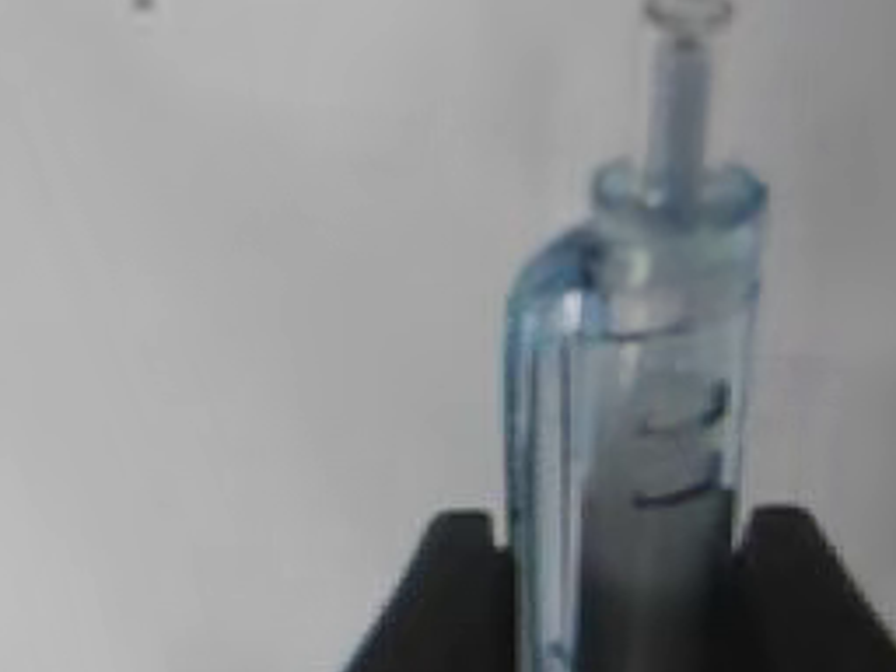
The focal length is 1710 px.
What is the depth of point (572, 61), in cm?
13.3
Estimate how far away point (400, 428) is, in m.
0.147
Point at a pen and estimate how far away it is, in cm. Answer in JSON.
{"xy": [631, 316], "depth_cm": 10.5}
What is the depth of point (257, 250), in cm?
14.1
